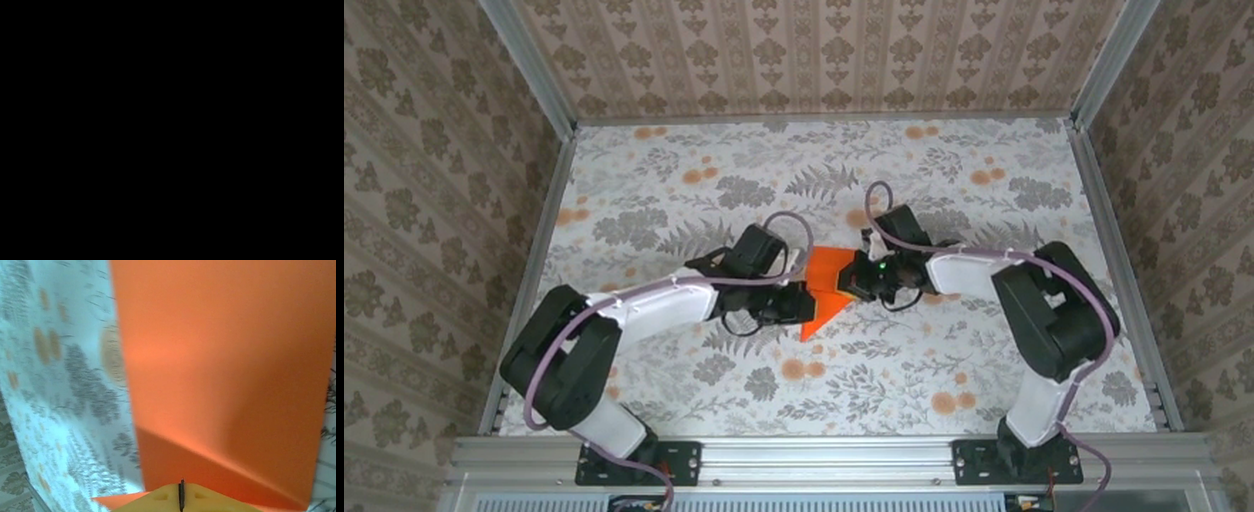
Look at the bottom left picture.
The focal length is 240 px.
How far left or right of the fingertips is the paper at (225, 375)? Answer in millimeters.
18 mm to the right

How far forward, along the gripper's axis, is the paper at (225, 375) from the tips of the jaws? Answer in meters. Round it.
0.02 m

